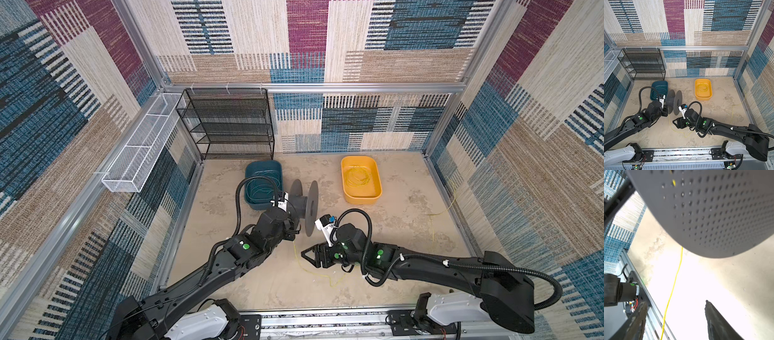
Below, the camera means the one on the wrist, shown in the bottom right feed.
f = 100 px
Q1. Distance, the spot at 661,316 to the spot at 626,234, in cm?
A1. ~48.5cm

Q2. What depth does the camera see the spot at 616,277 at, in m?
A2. Its depth is about 0.277m.

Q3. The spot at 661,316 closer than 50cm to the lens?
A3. yes

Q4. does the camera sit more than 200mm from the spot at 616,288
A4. yes

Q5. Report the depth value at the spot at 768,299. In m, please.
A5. The camera is 0.161m from the spot at 768,299.

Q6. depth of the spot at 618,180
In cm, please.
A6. Its depth is about 40.9cm.

